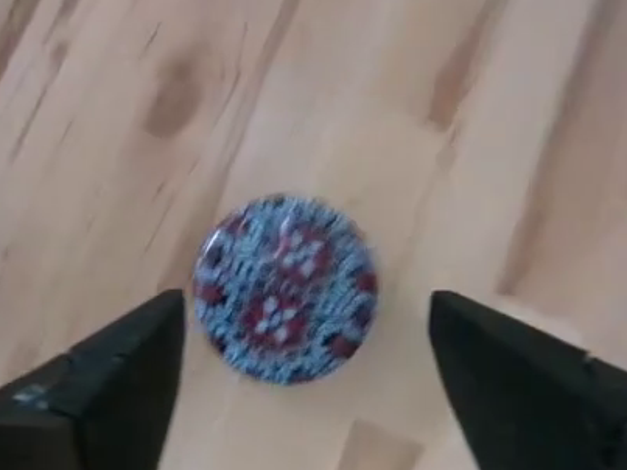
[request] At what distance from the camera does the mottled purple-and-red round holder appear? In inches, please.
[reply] 6.3 inches
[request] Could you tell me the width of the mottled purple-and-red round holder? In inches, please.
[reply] 2.4 inches
